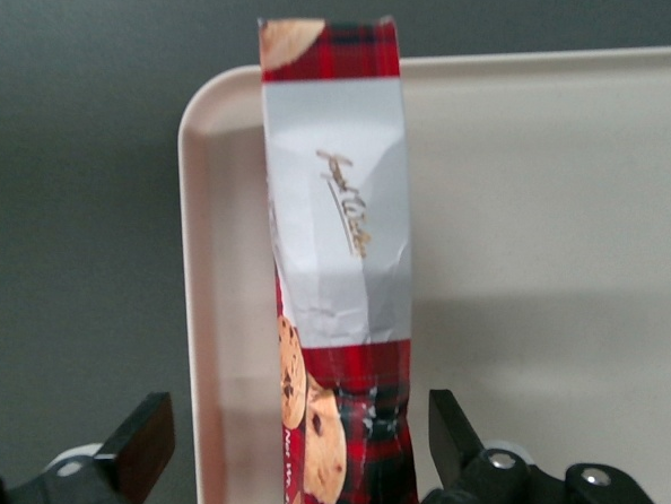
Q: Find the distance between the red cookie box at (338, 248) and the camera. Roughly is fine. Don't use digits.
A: one hundred four millimetres
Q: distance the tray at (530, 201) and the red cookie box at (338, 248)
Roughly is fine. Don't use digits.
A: one hundred thirty-four millimetres
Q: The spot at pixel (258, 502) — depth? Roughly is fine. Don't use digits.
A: one hundred seventy-nine millimetres
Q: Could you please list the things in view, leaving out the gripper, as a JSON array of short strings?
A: ["red tartan and white cookie package", "cream-beige tray", "dark grey surface"]
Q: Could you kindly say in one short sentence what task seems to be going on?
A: A gripper seems to be picking up a cookie package from a tray or placing it there.
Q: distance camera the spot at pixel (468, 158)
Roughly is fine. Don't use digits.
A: two hundred two millimetres
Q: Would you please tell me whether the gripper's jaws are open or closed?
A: Open, spread apart
